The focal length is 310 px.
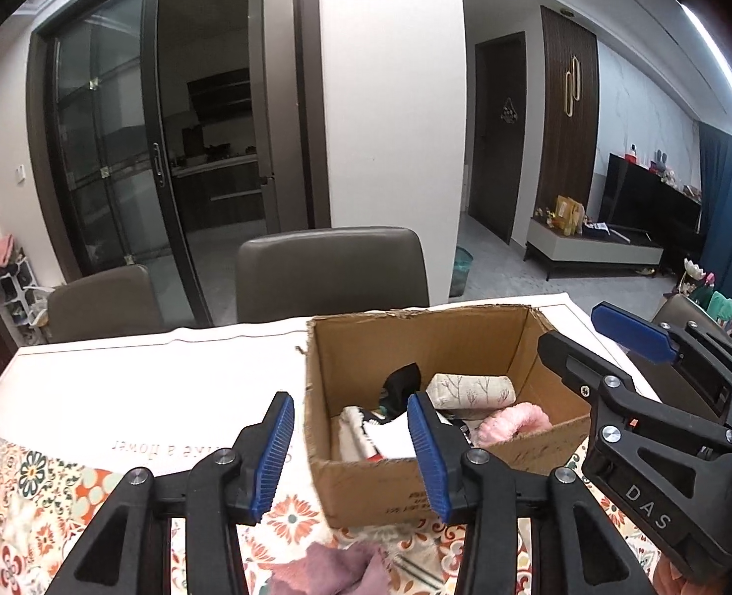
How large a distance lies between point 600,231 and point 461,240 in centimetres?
133.0

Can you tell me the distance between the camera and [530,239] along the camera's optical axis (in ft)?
7.476

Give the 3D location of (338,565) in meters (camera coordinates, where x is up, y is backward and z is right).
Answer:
(-0.211, -0.172, -0.019)

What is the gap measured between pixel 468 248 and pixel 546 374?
248.1 centimetres

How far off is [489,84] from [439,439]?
3519 millimetres

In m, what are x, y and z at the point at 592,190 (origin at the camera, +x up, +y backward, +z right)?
(1.029, -2.122, 2.101)

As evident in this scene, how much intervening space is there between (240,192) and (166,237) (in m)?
1.828

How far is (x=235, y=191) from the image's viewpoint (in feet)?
9.412

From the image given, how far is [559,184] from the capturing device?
6.804 feet

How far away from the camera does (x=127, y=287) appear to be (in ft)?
1.599

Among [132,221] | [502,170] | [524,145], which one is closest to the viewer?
[132,221]

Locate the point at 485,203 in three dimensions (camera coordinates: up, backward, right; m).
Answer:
(1.036, -3.047, 1.301)

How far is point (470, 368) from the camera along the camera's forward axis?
1.061 ft

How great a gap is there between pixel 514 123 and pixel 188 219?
346.9cm

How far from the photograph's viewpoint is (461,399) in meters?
0.269

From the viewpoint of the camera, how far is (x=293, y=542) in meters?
0.217

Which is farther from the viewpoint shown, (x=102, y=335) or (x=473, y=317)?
(x=102, y=335)

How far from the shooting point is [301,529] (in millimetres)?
230

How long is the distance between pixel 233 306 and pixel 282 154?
1006 mm

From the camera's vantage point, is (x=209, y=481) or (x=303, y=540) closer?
(x=209, y=481)

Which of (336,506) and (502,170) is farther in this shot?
(502,170)

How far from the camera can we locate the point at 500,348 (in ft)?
1.025

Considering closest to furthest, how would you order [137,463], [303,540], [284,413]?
[284,413]
[303,540]
[137,463]
